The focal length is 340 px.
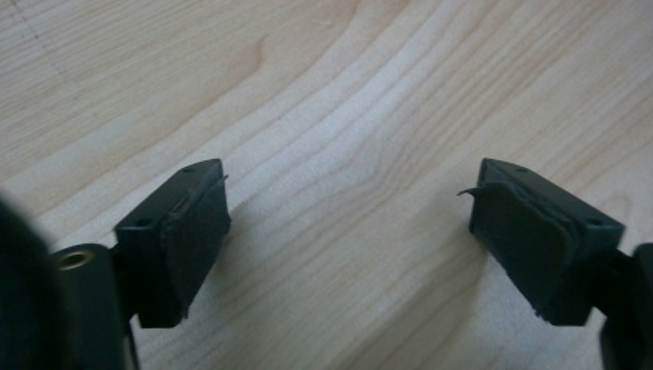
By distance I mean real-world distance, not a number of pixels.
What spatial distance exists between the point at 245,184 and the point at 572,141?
117 mm

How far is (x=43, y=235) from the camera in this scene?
10.0 centimetres

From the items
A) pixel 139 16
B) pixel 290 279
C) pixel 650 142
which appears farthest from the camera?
pixel 139 16

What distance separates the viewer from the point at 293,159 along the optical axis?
114mm

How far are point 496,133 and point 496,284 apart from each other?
0.05 meters

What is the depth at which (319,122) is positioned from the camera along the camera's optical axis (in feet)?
0.40

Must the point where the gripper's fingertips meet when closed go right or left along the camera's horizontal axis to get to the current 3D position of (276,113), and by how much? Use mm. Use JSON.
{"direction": "left", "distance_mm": 28}

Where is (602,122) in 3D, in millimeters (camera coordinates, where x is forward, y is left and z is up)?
(124, -103, 23)

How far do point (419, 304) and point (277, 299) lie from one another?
0.04 metres

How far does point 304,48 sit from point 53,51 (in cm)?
10.2

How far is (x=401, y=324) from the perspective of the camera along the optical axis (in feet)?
0.30

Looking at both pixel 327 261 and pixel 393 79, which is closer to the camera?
pixel 327 261

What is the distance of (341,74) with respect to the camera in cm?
13.1

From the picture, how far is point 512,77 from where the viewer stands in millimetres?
132

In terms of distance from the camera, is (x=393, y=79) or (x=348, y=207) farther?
(x=393, y=79)

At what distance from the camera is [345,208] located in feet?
0.35

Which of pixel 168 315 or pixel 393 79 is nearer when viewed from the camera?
pixel 168 315

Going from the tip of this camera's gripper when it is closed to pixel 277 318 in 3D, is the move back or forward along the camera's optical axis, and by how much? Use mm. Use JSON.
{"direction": "back", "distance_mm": 19}

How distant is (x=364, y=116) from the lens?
4.83 inches

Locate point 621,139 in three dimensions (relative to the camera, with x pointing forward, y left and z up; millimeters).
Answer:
(120, -107, 17)

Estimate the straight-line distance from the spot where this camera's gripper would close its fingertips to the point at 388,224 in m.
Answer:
0.02

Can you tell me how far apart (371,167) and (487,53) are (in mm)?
75

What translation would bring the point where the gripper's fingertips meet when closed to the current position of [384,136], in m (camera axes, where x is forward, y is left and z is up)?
(0.007, -0.011, 0.019)

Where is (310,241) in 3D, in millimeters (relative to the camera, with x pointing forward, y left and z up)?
(102, 5, -17)

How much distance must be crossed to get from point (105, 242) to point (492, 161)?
11.5 centimetres

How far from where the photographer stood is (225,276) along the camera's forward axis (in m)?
0.10

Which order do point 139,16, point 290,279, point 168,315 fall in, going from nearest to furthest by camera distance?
1. point 168,315
2. point 290,279
3. point 139,16
